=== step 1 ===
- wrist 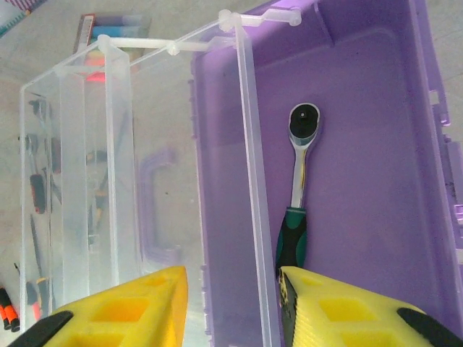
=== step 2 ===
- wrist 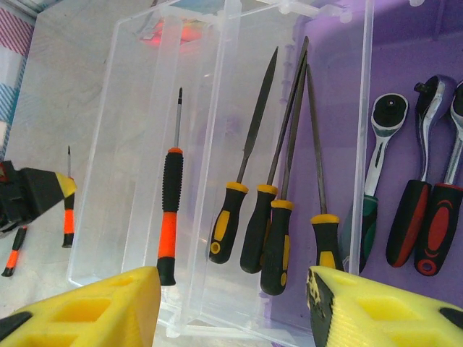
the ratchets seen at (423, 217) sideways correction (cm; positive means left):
-14.0
